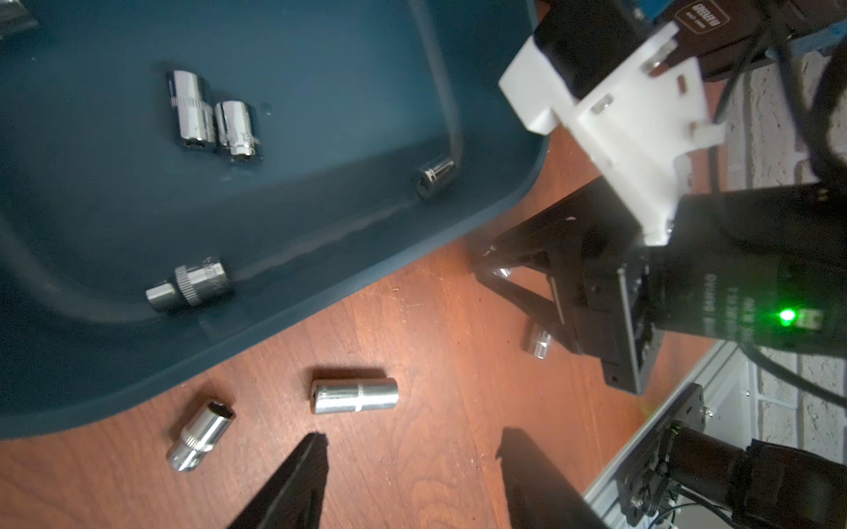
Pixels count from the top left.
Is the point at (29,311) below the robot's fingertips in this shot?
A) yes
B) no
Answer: B
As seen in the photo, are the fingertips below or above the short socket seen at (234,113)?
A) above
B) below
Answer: B
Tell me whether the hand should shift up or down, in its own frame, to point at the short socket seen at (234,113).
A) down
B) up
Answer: B
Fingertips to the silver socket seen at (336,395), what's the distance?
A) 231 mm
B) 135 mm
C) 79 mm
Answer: C
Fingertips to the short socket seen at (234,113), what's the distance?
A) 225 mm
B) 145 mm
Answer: B
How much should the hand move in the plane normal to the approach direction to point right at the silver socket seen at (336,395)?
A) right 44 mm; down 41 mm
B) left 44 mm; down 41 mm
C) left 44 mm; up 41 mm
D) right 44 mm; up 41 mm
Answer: B
